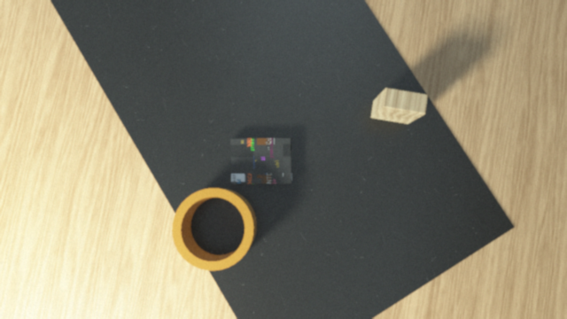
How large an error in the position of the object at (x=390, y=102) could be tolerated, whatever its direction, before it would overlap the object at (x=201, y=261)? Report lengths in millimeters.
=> 197mm
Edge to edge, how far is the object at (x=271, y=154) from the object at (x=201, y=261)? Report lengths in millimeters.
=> 7mm
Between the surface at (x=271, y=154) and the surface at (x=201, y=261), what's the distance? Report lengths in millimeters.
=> 157mm
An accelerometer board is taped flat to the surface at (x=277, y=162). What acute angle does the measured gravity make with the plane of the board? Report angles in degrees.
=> 90°
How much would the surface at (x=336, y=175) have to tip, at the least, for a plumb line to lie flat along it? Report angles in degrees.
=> 90°
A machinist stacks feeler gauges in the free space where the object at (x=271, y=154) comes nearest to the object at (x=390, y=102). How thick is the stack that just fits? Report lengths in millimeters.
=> 110mm
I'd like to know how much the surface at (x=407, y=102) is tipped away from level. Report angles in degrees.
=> 0°
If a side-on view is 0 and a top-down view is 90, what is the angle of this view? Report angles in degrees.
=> 85°
